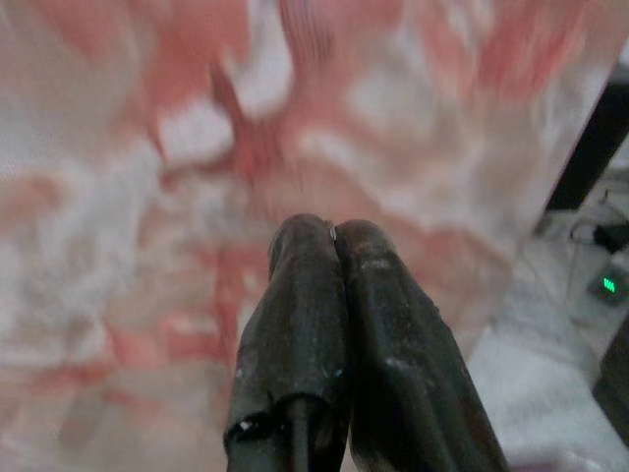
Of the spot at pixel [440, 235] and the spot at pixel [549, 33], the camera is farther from the spot at pixel [440, 235].
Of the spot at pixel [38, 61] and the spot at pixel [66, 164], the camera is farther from the spot at pixel [66, 164].
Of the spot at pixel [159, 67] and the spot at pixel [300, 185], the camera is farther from the spot at pixel [300, 185].
